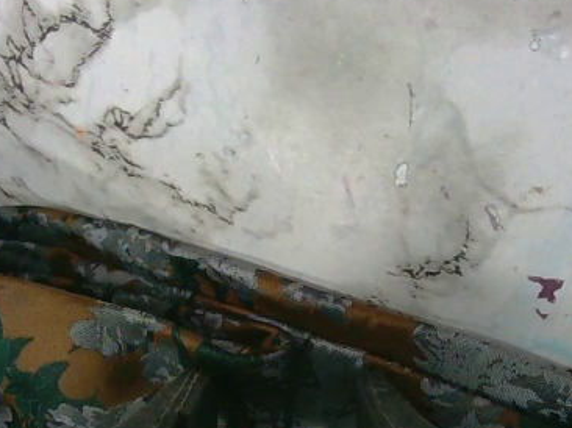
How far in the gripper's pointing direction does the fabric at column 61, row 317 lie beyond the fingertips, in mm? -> about 7 millimeters
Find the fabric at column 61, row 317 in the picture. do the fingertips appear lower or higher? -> lower
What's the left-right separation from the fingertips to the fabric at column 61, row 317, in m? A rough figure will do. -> 0.05 meters to the left
